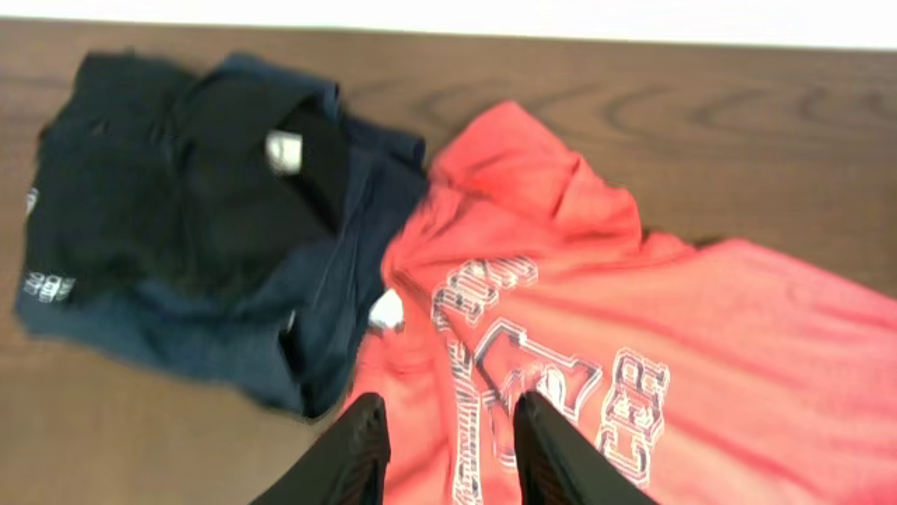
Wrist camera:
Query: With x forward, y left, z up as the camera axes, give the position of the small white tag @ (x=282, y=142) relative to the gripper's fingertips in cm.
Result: (25.1, 12.8, 11.8)
